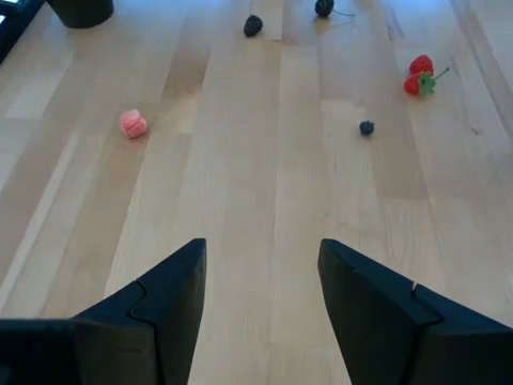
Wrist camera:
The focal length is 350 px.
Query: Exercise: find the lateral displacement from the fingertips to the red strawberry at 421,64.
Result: 20.2 cm right
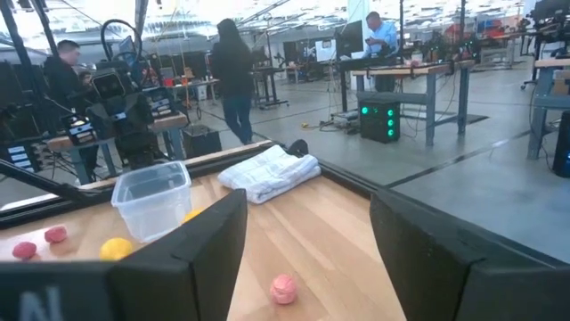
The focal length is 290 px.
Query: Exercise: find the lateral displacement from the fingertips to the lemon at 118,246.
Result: 25.2 cm left
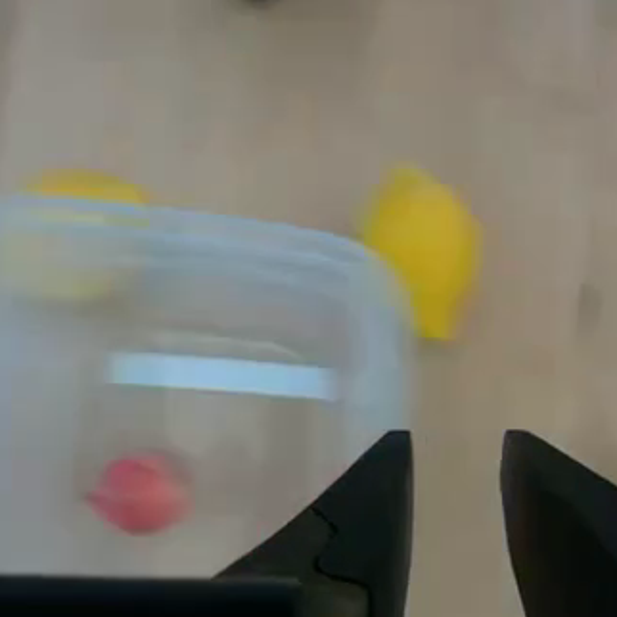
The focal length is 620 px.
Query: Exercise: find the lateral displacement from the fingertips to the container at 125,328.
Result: 10.6 cm left
